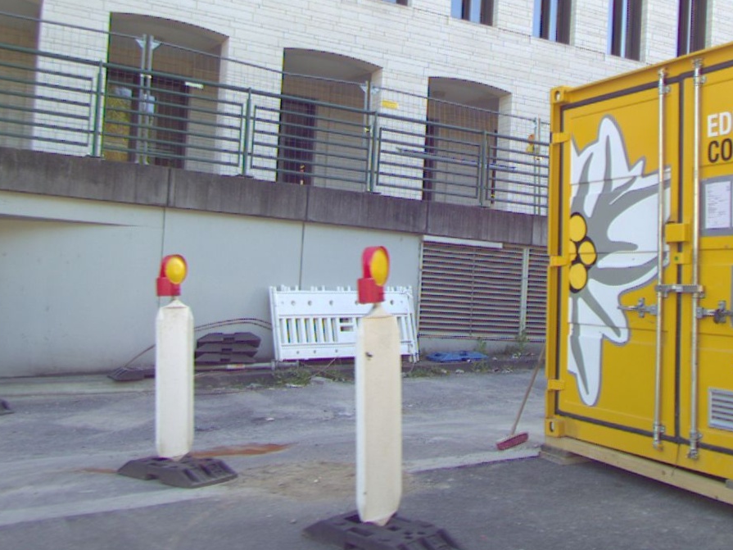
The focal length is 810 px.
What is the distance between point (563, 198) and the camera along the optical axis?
20.2 ft

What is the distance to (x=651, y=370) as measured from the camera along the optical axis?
17.7 ft

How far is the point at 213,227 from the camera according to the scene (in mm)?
10821

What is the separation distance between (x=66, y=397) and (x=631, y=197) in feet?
20.9

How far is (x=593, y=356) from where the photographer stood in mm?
5894

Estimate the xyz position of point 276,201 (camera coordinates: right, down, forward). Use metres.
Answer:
(-1.25, -0.98, 11.13)

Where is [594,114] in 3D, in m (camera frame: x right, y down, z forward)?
(1.68, -1.14, 5.91)

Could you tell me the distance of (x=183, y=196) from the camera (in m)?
10.5

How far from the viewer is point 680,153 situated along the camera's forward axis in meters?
5.22

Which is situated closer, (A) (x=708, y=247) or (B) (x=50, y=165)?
(A) (x=708, y=247)

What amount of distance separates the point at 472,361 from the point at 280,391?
3.61 m

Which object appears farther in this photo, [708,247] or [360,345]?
[708,247]

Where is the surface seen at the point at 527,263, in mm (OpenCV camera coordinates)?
(2663, -190, 13395)

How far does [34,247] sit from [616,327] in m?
7.27

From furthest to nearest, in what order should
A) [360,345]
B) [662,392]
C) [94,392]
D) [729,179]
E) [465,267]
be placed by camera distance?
1. [465,267]
2. [94,392]
3. [662,392]
4. [729,179]
5. [360,345]

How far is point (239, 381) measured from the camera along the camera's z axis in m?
9.95

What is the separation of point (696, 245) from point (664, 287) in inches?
14.2

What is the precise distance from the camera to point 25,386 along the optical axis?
30.7 feet

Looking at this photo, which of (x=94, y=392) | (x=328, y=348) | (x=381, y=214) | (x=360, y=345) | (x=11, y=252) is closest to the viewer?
(x=360, y=345)

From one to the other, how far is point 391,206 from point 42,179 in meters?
4.88

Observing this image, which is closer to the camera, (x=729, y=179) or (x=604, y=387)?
(x=729, y=179)

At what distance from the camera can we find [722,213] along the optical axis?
492 centimetres

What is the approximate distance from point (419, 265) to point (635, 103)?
23.1ft
